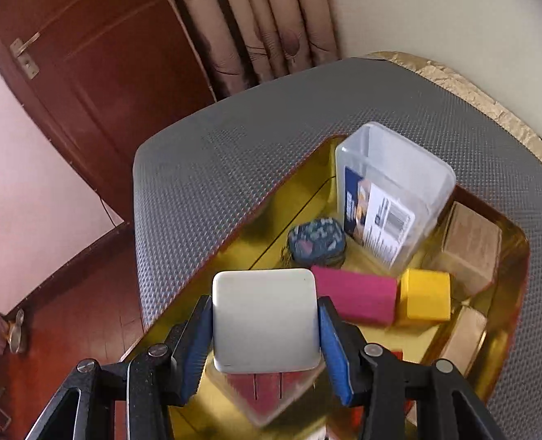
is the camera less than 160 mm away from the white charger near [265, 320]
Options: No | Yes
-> Yes
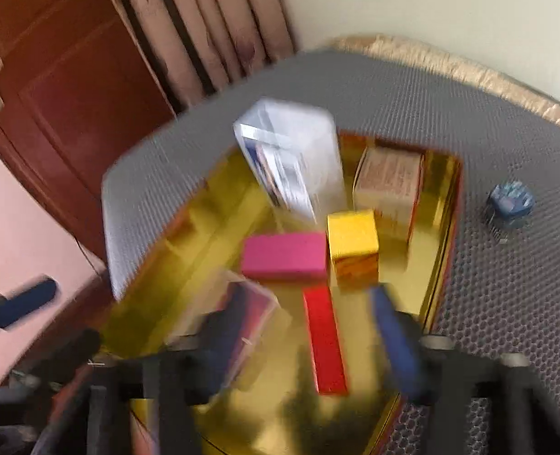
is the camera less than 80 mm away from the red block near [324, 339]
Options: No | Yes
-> No
